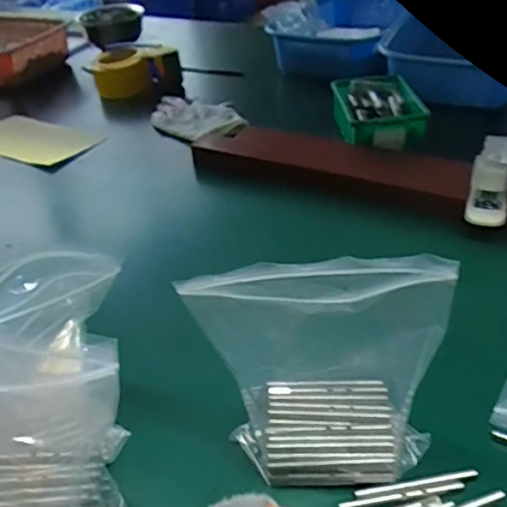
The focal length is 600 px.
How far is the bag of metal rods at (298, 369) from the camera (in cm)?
35.5
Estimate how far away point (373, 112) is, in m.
0.752
